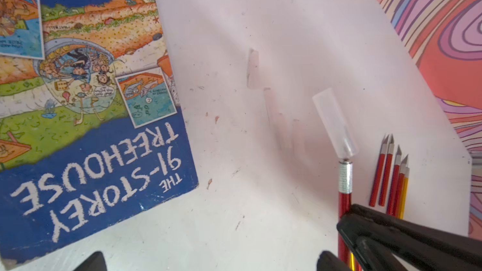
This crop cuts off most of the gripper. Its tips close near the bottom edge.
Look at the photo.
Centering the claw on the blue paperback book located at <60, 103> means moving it 9.6 cm left and 4.7 cm up.
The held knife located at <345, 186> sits 10.5 cm from the gripper's fingertips.
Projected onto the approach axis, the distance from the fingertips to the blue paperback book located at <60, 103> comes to 7.2 cm.
